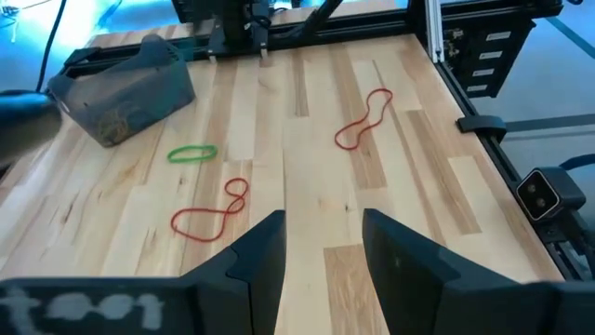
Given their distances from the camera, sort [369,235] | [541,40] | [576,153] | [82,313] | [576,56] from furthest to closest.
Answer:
[541,40] > [576,56] > [576,153] > [369,235] > [82,313]

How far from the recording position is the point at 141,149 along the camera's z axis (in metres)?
0.480

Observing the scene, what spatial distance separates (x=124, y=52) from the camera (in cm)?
66.8

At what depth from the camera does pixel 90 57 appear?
661 millimetres

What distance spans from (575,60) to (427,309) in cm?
263.1

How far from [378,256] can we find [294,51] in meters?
0.594

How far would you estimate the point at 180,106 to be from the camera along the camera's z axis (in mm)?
533

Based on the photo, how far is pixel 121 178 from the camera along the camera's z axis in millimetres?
444

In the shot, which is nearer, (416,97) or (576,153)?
(416,97)

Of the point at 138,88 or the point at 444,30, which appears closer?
the point at 138,88

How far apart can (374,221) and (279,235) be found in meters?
0.030

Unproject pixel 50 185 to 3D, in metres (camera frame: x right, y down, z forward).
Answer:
(-0.376, 0.022, 0.450)

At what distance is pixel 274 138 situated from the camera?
18.26 inches

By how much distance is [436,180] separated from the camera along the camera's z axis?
1.258 feet

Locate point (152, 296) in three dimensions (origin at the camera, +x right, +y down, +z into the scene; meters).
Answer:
(-0.017, 0.015, 0.035)

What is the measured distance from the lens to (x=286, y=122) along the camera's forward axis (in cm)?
48.3

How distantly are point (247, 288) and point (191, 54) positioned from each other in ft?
2.202
